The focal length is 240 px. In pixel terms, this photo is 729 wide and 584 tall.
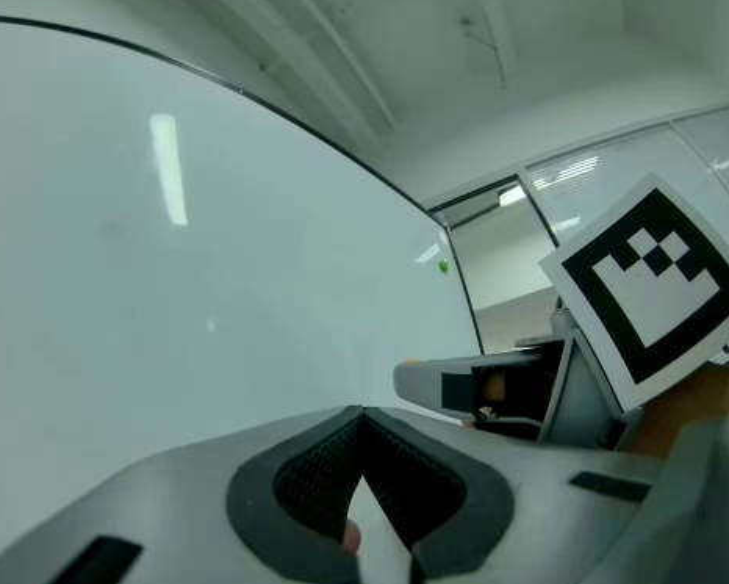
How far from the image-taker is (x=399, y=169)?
5.478 ft

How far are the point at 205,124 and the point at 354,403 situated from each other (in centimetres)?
33.8

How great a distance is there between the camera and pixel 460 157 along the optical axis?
1429 mm

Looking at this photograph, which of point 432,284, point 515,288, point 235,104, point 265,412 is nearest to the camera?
point 265,412

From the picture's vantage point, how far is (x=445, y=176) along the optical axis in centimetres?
145.6

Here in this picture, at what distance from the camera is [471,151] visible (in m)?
1.396

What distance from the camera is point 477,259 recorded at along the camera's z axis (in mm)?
2911

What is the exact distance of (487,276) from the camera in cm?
279.2

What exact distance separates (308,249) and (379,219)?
6.76 inches

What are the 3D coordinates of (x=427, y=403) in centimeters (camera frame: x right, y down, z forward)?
(3.9, 6.9, 13.6)

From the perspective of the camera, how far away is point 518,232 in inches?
105.43

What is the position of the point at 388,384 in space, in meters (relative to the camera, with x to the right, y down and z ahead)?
(0.028, 0.105, 0.256)

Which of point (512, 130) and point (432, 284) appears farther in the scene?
point (512, 130)

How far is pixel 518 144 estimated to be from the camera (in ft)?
4.035

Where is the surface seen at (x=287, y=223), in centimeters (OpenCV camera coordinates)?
(-8.2, -7.3, 23.7)

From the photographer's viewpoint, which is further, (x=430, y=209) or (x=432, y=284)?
(x=430, y=209)

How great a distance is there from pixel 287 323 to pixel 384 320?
0.133 m

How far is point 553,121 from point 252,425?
6.773ft

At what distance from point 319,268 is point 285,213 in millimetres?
71

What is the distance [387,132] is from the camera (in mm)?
1870

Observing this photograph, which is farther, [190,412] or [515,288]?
[515,288]

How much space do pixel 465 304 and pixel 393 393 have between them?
33.4 centimetres

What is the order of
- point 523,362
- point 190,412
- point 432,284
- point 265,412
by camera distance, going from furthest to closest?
point 432,284 → point 265,412 → point 190,412 → point 523,362
